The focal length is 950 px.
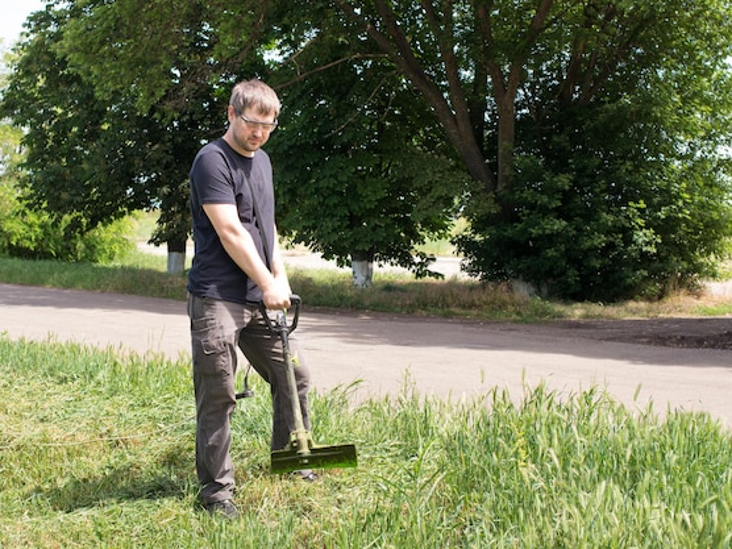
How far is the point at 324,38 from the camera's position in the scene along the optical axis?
19649mm

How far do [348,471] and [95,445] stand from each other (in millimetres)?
1757

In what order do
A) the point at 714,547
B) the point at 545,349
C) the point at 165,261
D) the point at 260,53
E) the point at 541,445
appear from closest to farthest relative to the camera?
the point at 714,547
the point at 541,445
the point at 545,349
the point at 260,53
the point at 165,261

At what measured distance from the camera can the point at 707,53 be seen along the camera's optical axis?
799 inches

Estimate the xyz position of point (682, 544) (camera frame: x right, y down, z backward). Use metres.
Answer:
(1.13, 0.97, -3.40)

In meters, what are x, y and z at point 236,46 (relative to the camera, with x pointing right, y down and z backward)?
(-2.65, -4.66, -19.30)

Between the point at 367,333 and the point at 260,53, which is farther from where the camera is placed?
the point at 260,53

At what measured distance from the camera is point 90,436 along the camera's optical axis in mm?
6014

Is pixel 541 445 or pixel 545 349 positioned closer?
pixel 541 445

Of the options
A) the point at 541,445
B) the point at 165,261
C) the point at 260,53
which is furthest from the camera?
the point at 165,261

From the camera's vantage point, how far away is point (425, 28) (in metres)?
21.0

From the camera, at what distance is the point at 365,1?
20391mm

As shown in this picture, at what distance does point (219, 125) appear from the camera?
25.3 metres

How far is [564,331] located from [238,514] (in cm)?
1125

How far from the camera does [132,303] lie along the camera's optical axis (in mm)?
17989

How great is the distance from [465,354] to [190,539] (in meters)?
7.33

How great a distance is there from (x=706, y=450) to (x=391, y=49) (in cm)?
1564

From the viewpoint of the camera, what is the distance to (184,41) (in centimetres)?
1998

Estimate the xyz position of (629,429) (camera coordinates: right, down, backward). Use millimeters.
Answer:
(1325, 780, -4759)

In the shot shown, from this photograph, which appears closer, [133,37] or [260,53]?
[133,37]

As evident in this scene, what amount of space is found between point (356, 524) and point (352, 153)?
17.3 metres

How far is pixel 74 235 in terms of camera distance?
3256cm

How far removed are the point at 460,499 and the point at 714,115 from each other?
18900 mm
